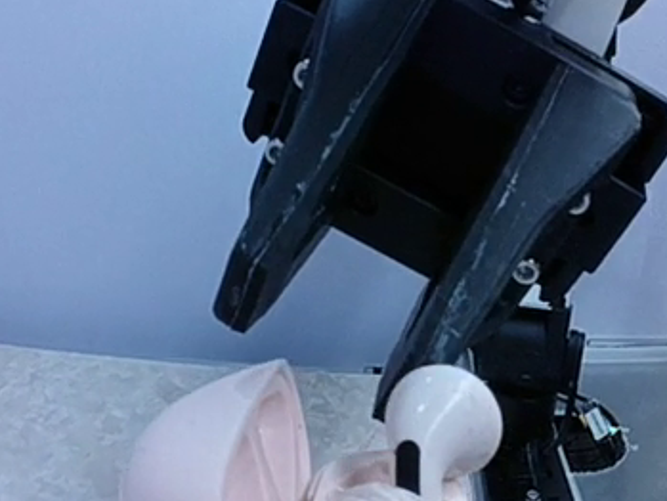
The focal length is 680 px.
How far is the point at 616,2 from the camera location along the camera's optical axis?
14.2cm

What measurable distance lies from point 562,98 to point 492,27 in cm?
2.3

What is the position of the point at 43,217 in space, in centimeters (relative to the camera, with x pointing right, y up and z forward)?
(-35.9, 3.9, 78.2)

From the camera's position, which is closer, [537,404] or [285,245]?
[285,245]

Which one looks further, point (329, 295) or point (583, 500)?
point (329, 295)

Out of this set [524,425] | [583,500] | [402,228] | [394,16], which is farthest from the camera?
[524,425]

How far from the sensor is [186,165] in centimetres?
74.6

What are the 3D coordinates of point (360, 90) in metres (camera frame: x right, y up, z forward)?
(0.005, 0.028, 0.116)

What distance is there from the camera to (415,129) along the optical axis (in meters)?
0.15

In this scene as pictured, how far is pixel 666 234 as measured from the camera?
721 millimetres

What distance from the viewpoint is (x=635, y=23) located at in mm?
649

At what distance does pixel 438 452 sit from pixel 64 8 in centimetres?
76.2

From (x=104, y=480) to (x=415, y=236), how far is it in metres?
0.47

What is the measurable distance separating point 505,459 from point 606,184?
17.42 inches

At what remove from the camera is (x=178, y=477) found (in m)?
0.07

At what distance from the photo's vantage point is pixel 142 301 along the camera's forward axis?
0.80 m

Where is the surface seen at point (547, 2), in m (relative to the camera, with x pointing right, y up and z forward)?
(0.049, 0.057, 0.143)

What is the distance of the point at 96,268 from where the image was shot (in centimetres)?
79.7

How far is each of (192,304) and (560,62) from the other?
70.8 centimetres

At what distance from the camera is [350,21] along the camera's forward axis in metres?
0.12

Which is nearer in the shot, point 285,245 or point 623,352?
point 285,245

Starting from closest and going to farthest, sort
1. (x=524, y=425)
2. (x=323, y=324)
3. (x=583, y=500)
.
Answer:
(x=583, y=500) → (x=524, y=425) → (x=323, y=324)

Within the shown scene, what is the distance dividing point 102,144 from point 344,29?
686 mm
